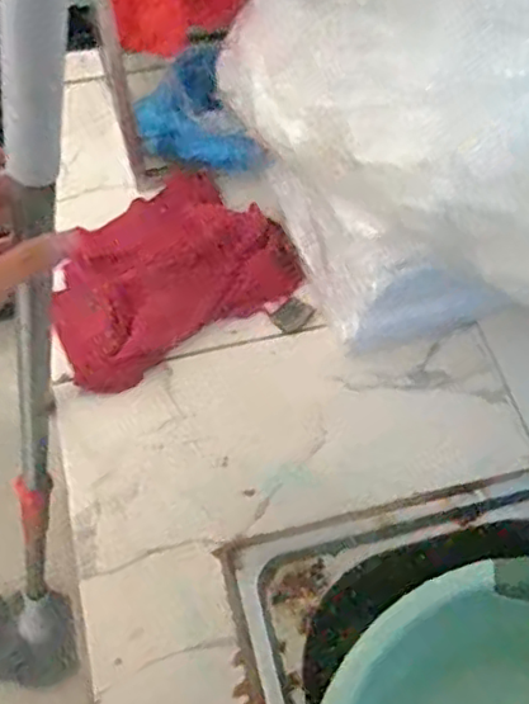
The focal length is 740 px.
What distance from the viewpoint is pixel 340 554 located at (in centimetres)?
61.7

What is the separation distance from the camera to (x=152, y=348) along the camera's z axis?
2.347 ft

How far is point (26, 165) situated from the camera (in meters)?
0.44

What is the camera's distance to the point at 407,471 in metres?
0.64

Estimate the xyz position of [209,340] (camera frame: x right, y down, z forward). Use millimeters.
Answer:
(-51, -10, 721)

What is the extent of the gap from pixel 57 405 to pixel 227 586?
0.23 metres

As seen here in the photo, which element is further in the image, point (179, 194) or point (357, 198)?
point (179, 194)

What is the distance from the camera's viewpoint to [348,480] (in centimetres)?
64.2

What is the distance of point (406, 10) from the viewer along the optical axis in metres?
0.48

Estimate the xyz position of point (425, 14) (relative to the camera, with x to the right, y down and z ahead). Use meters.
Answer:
(0.102, -0.213, 0.473)

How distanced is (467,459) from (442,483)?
0.03 meters

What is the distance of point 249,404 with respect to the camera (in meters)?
0.69

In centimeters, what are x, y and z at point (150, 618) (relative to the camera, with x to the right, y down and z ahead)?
(-8.9, 21.0, 58.5)

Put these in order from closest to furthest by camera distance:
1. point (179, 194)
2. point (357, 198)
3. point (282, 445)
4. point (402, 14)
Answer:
point (402, 14) → point (357, 198) → point (282, 445) → point (179, 194)

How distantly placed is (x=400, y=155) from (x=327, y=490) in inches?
11.38

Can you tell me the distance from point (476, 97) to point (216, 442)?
36.3 cm

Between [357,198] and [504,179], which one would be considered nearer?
[504,179]

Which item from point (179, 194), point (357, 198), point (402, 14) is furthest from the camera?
point (179, 194)

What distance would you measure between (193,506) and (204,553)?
4.3 cm

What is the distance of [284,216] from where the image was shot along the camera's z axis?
77.8cm

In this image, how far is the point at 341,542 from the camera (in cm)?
61.9

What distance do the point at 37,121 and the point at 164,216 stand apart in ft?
1.19
